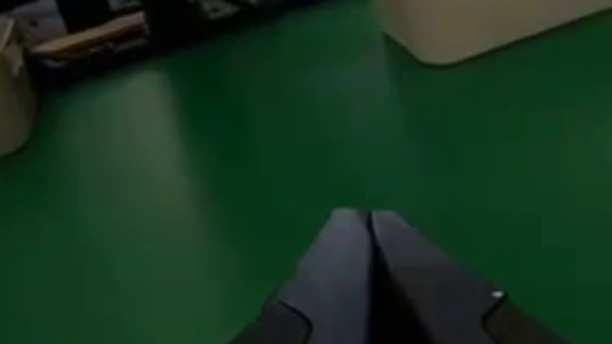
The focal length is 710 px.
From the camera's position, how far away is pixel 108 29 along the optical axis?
0.77 metres

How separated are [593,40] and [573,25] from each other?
0.105 ft

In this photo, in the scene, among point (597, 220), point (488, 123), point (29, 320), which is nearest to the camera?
point (597, 220)

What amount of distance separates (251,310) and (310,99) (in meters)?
0.21

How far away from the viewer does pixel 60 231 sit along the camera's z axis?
0.46 meters

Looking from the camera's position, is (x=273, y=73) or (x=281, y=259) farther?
(x=273, y=73)

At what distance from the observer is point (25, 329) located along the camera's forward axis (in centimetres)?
38.3

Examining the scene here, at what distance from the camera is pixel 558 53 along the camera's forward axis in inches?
19.54

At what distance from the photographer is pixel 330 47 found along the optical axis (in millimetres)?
602

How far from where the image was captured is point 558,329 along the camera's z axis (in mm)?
298

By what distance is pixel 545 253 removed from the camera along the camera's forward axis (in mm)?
336

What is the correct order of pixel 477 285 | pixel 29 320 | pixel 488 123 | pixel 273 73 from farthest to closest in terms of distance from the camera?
pixel 273 73
pixel 488 123
pixel 29 320
pixel 477 285

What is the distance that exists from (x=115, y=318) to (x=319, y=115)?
0.675ft

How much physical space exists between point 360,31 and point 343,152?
7.57 inches

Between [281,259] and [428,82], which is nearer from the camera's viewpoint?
[281,259]

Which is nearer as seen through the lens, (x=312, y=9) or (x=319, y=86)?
(x=319, y=86)

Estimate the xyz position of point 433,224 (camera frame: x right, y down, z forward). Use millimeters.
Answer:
(66, 27, 373)

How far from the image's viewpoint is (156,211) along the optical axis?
1.477 ft

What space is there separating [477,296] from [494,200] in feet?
1.02

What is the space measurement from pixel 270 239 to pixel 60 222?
159 mm

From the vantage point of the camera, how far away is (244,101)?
0.56m

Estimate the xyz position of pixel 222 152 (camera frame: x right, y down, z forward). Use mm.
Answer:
(-58, -14, 496)

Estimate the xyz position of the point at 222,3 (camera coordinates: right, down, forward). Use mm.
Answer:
(-84, -170, 709)
